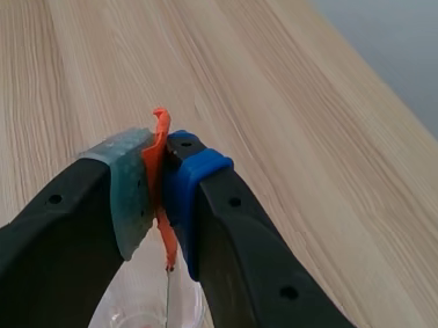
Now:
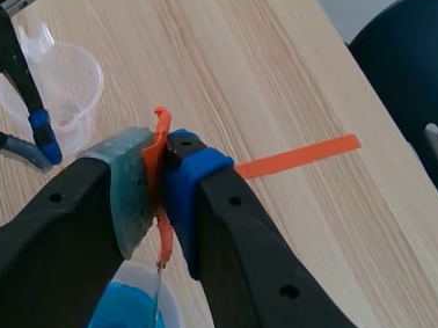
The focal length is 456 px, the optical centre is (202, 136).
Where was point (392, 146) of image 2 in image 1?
out of view
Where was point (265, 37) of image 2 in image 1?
[378, 187]
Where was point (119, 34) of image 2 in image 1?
hidden
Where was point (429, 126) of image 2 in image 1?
out of view
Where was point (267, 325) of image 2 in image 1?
on the gripper
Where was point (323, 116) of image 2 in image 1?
out of view
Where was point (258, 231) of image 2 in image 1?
on the gripper
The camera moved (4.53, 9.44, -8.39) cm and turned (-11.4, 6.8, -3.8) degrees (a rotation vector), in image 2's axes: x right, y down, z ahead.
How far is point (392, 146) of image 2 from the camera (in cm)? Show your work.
Same point in image 1: out of view, so can't triangulate
Depth: about 53.5 cm
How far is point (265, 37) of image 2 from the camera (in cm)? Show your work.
Same point in image 1: (378, 187)
Lens distortion: small
With the camera's turn undone = (378, 187) rotated by (11.4, -6.8, 3.8) degrees = (317, 105)
Parallax in y = 105 - 37 = 68 px
Pixels from centre = 105 - 136 = -31 px
Depth = (focal length * move down - pixels from centre * move ahead) / parallax = (456 * 9.44 - (-31) * (-8.39)) / 68 = (4304.64 - 260.09) / 68 = 4044.55 / 68 = 59.5 cm
